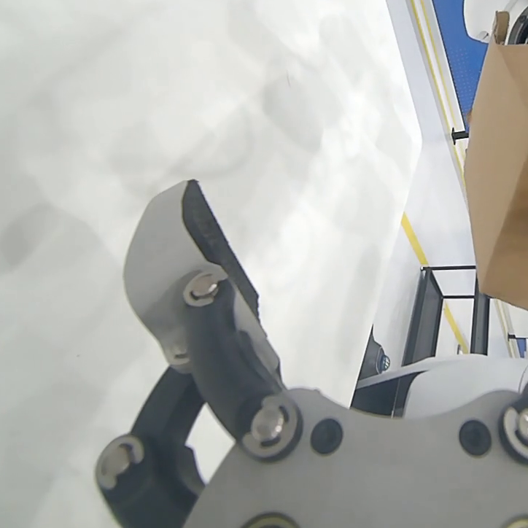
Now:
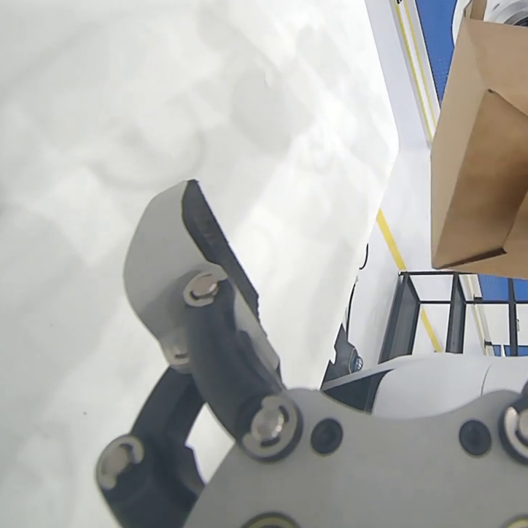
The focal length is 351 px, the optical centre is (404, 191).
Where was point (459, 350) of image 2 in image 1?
[484, 347]
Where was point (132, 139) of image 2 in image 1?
[164, 143]
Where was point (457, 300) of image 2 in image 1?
[480, 294]
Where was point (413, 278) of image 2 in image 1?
[436, 273]
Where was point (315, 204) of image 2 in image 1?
[344, 203]
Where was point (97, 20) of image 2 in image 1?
[124, 20]
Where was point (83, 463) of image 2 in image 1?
hidden
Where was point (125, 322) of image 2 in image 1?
hidden
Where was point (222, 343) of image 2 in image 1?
on the gripper
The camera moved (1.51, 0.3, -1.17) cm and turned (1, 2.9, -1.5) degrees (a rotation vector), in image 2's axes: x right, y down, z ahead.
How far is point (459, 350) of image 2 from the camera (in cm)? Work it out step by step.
In image 1: (484, 347)
Lens distortion: small
With the camera's turn undone = (484, 347) rotated by (-1, -2.9, 1.5) degrees = (462, 355)
Shift in y = 355 - 350 = 5 px, too small to triangulate
Estimated depth ≈ 201.9 cm
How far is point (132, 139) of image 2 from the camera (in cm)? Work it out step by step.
In image 1: (164, 143)
Lens distortion: too large to triangulate
Estimated depth ≈ 20.4 cm
